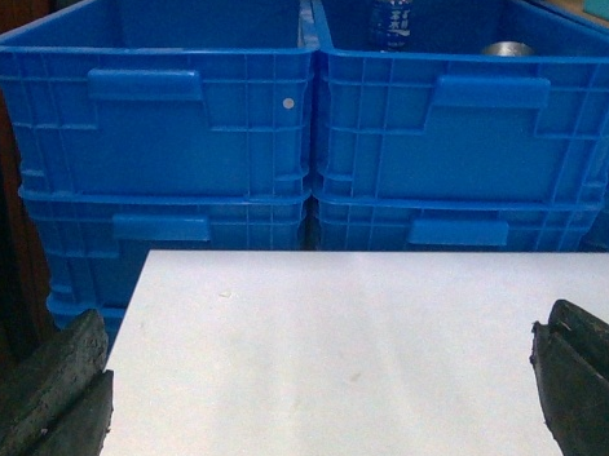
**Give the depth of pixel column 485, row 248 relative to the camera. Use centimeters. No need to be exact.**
I'd estimate 59 cm.

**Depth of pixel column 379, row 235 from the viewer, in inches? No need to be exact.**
That's 23 in.

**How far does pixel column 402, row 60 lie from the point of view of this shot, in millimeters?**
Pixel column 402, row 60 sits about 473 mm away.

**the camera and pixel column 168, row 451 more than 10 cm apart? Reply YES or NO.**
YES.

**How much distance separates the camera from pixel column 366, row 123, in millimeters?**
It's about 512 mm away.

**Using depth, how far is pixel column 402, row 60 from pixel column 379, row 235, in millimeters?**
That's roughly 193 mm.

